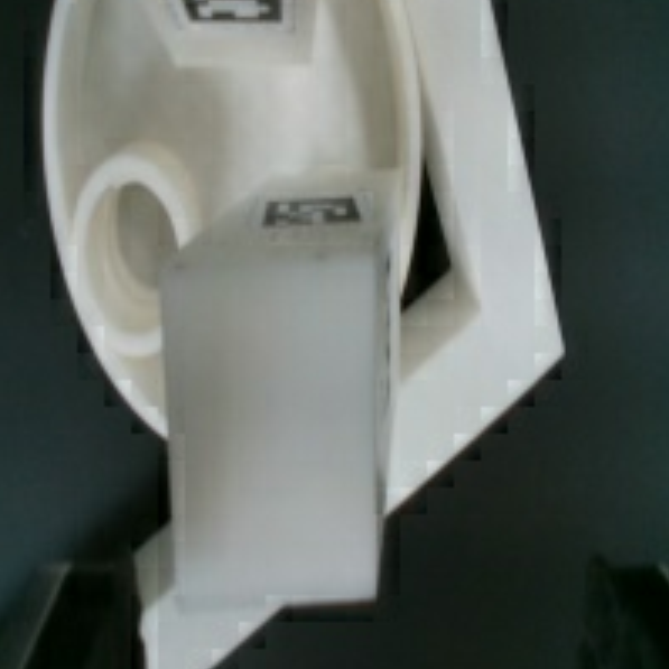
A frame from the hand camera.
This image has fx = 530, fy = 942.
> Quick one: depth of the spot at pixel 183,203? Use m. A rough figure will do. Format: JSON
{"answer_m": 0.15}
> how far away is the spot at pixel 442,146 from the camera in this shot
Use m. A rough figure will do. Format: JSON
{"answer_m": 0.15}
> By how much does the camera's distance to the spot at pixel 55,378 exceed its distance to the spot at pixel 193,489? Use m. A rough figure will do. Format: JSON
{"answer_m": 0.09}
> Which of these is closer to the viewer: the spot at pixel 223,105 or the spot at pixel 52,105? Format: JSON
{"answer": "spot at pixel 52,105"}
> Estimate how far from the lens the spot at pixel 458,358 is. Use m. A rough figure will do. Format: JSON
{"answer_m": 0.16}
> Say how far the spot at pixel 183,203 is from the spot at pixel 458,358. Use m. A rough figure will do. Format: JSON
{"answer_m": 0.08}
> Find the real distance, not the image one, between the spot at pixel 193,489 and the spot at pixel 52,105. Use m. A rough figure will do. Format: JSON
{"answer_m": 0.08}
